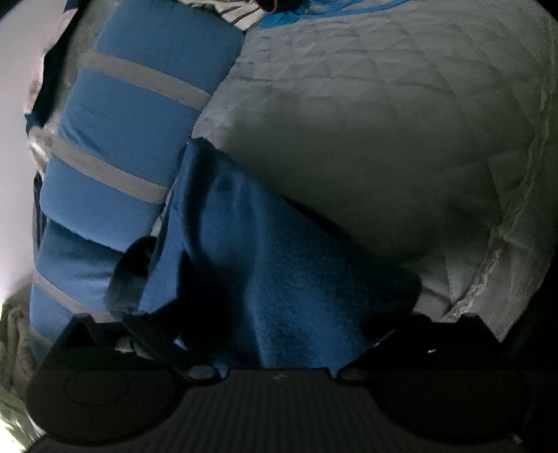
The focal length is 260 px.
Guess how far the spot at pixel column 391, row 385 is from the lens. ~49 millimetres.
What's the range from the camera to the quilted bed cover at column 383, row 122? ~174 millimetres.
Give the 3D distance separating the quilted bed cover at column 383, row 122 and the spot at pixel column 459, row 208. ~90 millimetres.
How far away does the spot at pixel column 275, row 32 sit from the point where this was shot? ~332 millimetres.
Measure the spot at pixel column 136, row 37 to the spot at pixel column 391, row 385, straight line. ~614 millimetres.
